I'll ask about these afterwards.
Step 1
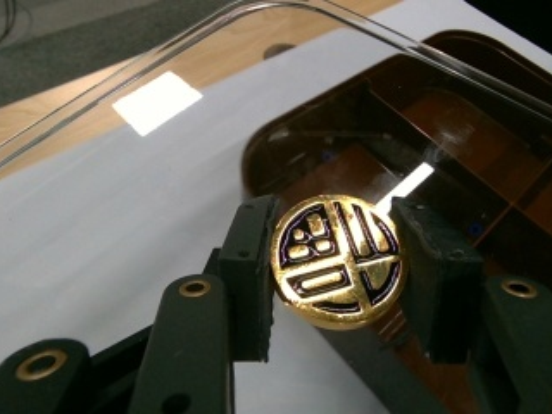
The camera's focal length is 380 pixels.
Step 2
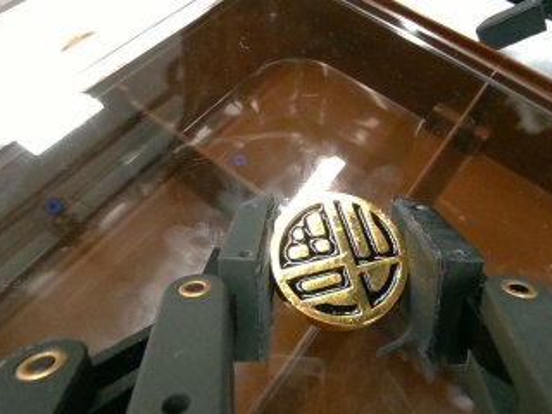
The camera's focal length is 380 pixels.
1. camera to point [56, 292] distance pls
I'd say 17.9 centimetres.
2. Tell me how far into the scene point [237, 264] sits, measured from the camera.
It's 7.6 centimetres away.
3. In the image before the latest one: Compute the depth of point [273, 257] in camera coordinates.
Its depth is about 9.2 centimetres.
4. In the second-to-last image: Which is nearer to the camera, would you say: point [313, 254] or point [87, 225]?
The nearer one is point [313, 254].
